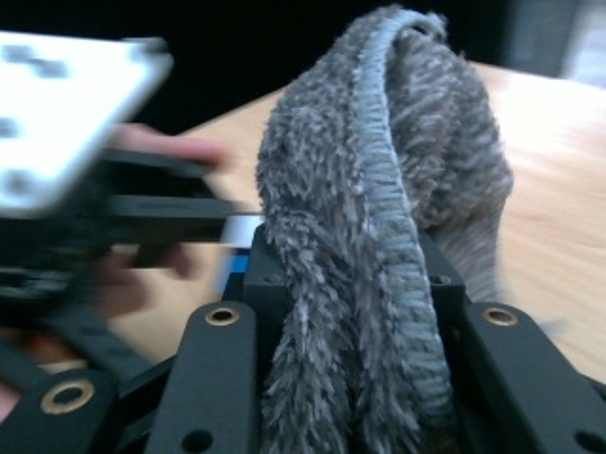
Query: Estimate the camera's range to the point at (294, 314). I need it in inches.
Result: 3
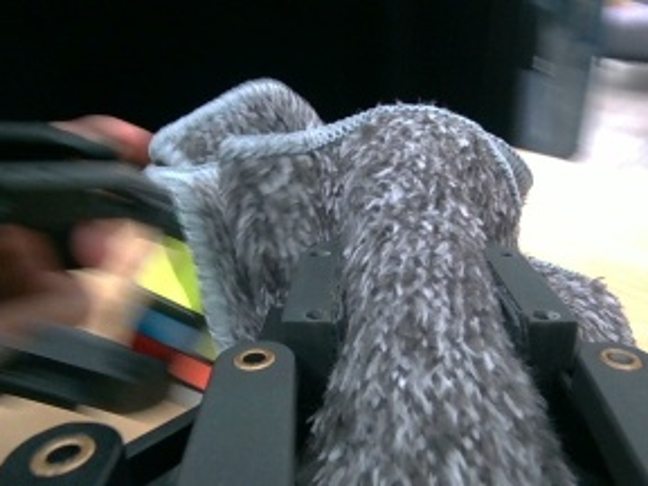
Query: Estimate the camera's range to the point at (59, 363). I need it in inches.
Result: 5
